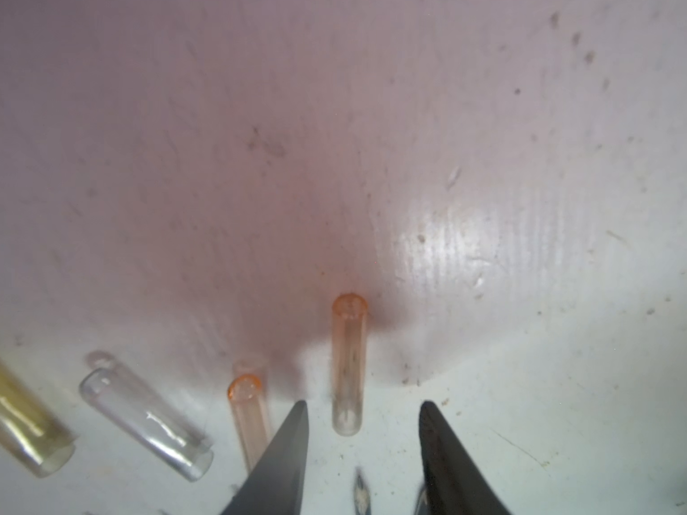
Q: What's the camera depth reading for the spot at (479, 161)?
A: 6.8 centimetres
Q: What's the depth of the spot at (242, 493) in this frame?
A: 6.4 centimetres
Q: how far between the spot at (87, 280) and the spot at (490, 245)
A: 10.3 centimetres
Q: Distance, the spot at (542, 316) to the spot at (148, 257)?
A: 11.3 centimetres
Q: Report the depth value at the spot at (490, 245).
A: 7.9 centimetres
